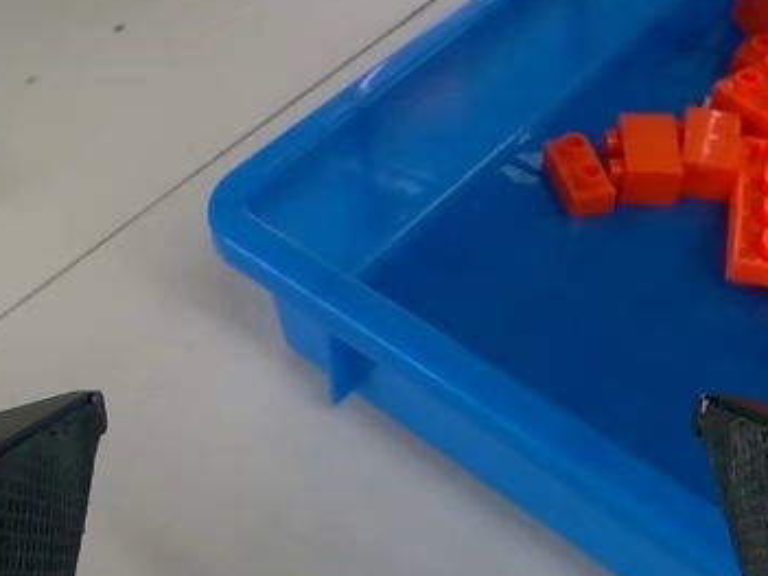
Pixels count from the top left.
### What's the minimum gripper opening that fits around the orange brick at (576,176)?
0.7 inches.

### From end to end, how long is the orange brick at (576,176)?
1.1 inches.

